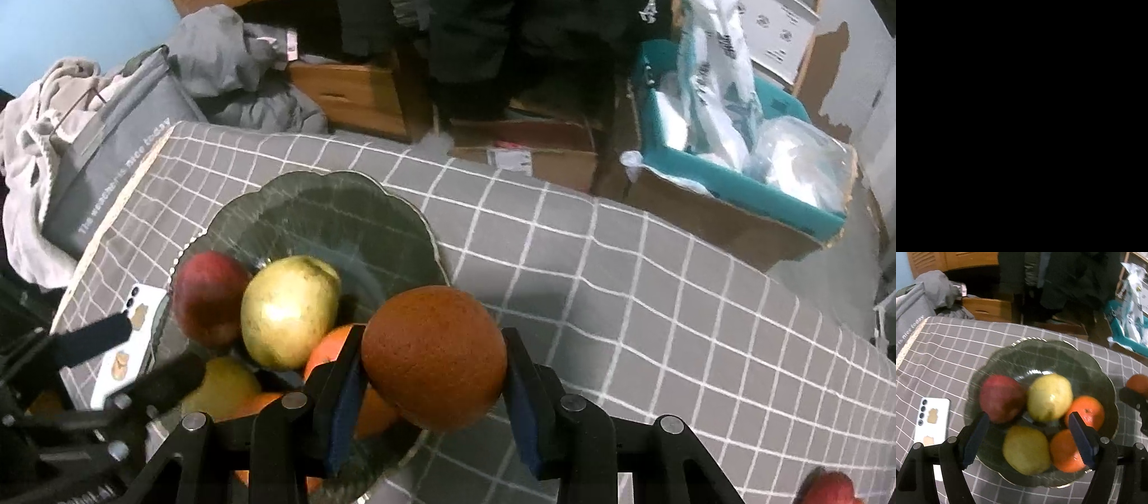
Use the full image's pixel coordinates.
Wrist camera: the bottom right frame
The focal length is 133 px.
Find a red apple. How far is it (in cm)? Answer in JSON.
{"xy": [1000, 398], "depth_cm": 16.8}
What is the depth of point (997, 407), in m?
0.166
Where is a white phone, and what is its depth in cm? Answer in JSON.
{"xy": [933, 422], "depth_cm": 19.1}
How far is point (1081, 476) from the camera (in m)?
0.132
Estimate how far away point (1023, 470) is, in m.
0.138
